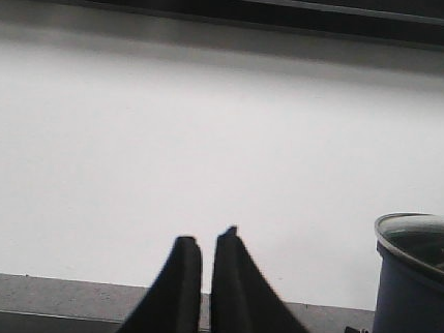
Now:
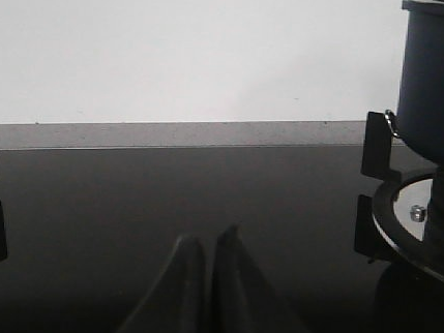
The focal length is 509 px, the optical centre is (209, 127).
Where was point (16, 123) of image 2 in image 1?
[6, 273]
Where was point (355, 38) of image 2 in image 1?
[338, 229]
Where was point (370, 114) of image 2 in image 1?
[347, 329]
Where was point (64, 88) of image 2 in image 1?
[60, 244]
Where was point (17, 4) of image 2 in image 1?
[31, 164]
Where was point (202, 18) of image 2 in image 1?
[200, 193]
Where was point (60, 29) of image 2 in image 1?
[67, 190]
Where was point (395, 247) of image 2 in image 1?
out of view
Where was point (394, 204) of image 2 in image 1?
out of view
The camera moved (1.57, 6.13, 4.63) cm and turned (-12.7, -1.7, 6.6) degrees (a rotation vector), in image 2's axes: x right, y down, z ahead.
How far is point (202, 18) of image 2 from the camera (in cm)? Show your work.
In image 1: (200, 193)
Lens distortion: small
With the camera's turn undone = (200, 193) rotated by (12.7, 1.7, -6.6) degrees = (216, 80)
Disparity in y = 80 - 18 = 62 px
Pixels from centre = 80 - 127 = -47 px
Depth = (focal length * move down - pixels from centre * move ahead) / disparity = (509 * 6.13 - (-47) * 4.63) / 62 = (3120.17 - (-217.61)) / 62 = 3337.78 / 62 = 53.8 cm
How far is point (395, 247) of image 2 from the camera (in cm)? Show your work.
In image 1: out of view, so can't triangulate
Estimated depth ≈ 30.5 cm
